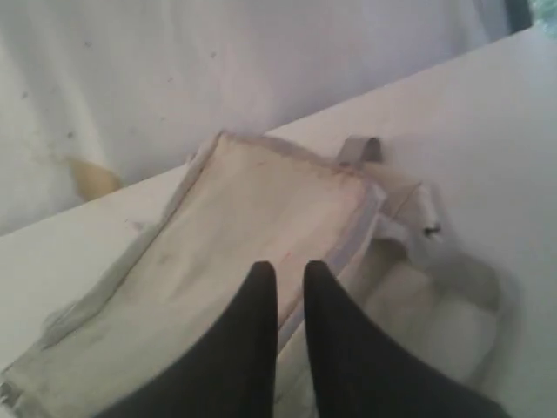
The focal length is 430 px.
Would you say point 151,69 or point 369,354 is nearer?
point 369,354

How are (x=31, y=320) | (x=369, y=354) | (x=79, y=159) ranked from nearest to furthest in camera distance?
1. (x=369, y=354)
2. (x=31, y=320)
3. (x=79, y=159)

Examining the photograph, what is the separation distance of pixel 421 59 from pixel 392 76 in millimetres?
55

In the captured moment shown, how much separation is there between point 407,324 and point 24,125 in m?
0.82

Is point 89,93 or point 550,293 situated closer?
point 550,293

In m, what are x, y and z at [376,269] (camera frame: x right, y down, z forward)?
(0.101, 0.082, 0.440)

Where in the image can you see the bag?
(218, 226)

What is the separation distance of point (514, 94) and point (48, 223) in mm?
884

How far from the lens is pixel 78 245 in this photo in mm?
776

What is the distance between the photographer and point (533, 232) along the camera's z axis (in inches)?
15.85

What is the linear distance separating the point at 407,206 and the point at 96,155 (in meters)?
0.67

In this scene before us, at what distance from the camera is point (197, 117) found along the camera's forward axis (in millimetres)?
840

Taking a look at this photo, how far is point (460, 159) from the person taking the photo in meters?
0.52

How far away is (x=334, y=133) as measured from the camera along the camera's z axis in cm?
68.9

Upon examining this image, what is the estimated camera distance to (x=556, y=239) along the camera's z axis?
387mm

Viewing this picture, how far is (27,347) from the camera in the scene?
60.4cm

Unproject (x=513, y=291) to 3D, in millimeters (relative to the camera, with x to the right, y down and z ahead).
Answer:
(202, 87, 370)

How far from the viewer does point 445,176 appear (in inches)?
20.06
